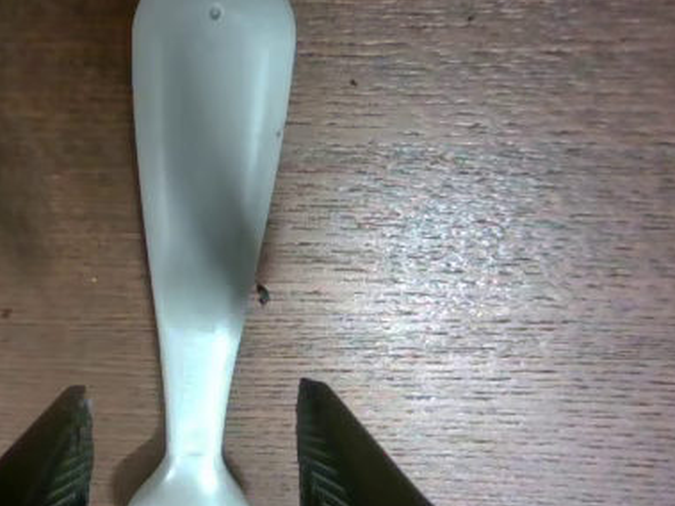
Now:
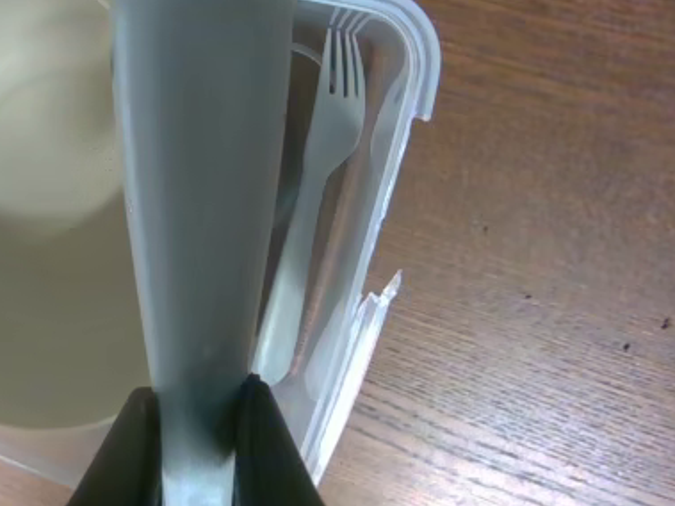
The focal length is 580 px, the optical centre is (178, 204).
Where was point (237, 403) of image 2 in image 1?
on the gripper
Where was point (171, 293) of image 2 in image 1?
moved
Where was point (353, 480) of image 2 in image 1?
out of view
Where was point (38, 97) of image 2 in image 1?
out of view
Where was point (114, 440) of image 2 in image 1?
on the gripper
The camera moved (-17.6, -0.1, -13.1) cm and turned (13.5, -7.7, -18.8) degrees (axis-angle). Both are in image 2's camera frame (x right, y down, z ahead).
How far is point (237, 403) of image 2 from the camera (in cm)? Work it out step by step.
Same point in image 1: it moves with the camera, so can't triangulate
Depth by eye ~ 8.6 cm
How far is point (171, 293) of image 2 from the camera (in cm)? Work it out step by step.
Same point in image 1: it moved, so can't triangulate
Depth by eye ~ 8.5 cm
